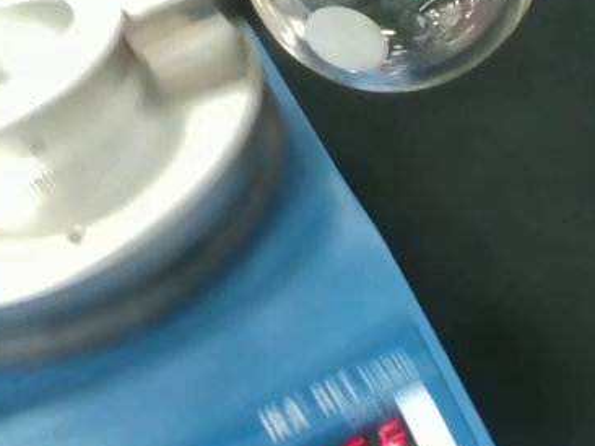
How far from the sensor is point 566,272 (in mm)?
339

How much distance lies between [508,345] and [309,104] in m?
0.154

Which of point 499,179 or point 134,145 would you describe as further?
point 499,179

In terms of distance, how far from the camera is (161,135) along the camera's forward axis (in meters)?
0.292

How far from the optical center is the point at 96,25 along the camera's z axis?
0.288 m

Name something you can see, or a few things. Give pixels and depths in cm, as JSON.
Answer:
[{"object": "heater", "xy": [145, 397], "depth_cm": 27.5}]

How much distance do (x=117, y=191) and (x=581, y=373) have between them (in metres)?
0.153

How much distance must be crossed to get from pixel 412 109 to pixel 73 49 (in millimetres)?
171

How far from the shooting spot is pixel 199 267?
0.943 feet

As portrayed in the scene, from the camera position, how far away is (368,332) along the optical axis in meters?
0.271

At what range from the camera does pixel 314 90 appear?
17.20 inches

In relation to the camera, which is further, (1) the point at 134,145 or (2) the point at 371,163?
(2) the point at 371,163

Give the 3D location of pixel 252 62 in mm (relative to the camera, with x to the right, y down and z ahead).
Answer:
(-14, -49, 304)

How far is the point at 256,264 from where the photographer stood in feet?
0.962

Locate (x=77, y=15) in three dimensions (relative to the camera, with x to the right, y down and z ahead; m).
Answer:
(-0.064, -0.061, 0.292)

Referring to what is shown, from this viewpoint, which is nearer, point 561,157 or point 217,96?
point 217,96

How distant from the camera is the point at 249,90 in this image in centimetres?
29.7

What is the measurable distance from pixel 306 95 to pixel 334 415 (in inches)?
8.07
